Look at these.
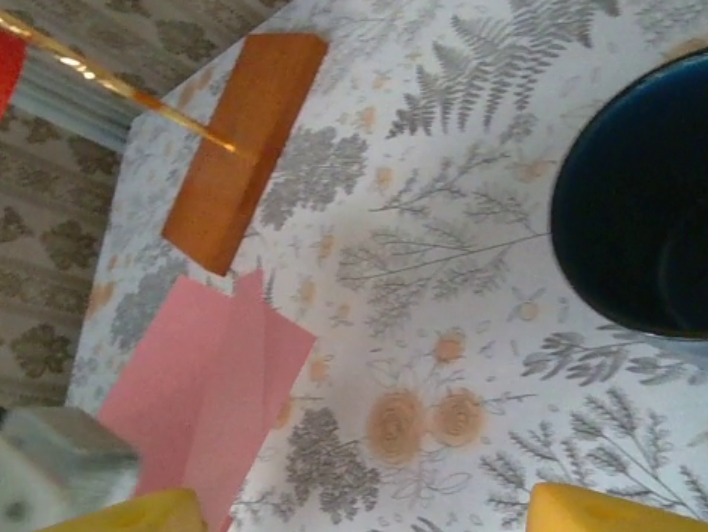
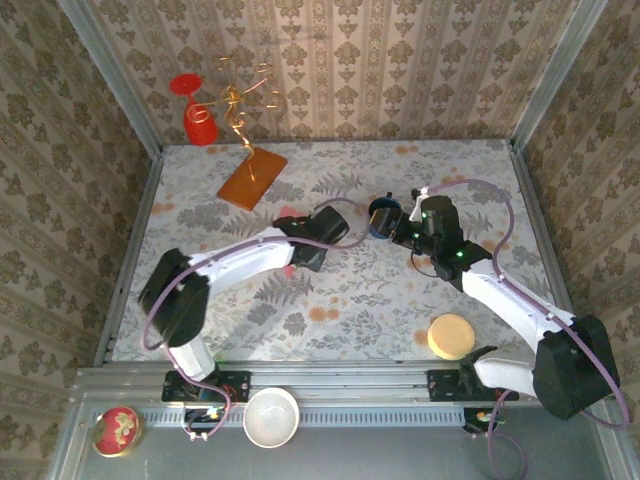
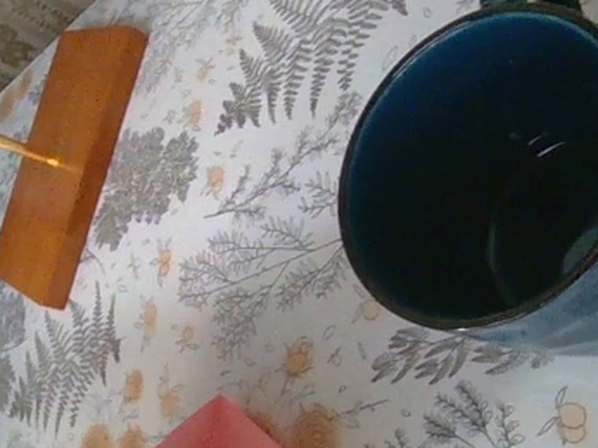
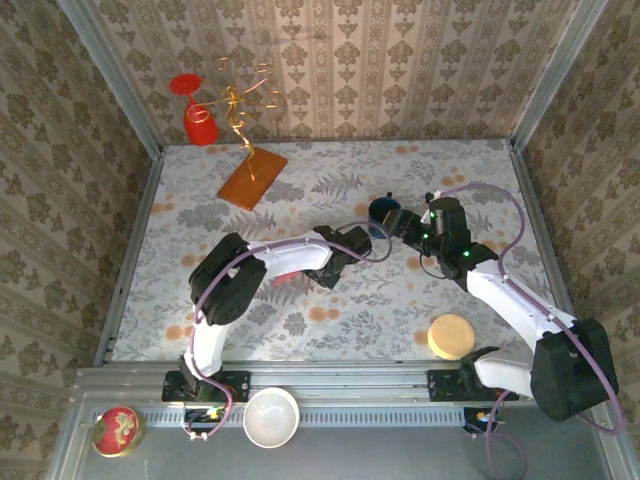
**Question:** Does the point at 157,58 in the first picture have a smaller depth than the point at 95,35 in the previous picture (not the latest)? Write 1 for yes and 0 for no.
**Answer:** 0

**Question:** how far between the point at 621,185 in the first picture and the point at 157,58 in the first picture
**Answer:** 0.639 meters.

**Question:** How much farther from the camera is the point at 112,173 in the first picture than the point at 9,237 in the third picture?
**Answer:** 0.285 meters.

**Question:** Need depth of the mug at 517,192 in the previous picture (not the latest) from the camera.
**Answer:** 0.250 meters.

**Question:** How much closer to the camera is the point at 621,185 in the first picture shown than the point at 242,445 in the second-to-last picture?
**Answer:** 0.105 meters.

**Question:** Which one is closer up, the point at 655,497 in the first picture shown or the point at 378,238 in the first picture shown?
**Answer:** The point at 655,497 in the first picture shown.

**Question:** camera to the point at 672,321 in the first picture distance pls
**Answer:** 0.225 meters.

